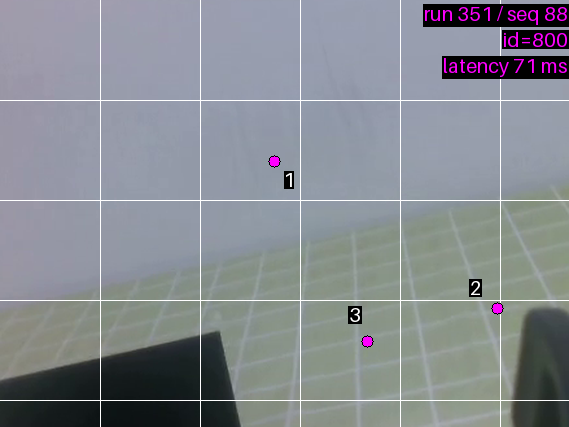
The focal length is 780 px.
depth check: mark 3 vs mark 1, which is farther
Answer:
Mark 1
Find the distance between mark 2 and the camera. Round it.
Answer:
63 cm
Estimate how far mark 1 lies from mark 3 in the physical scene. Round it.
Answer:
26 cm
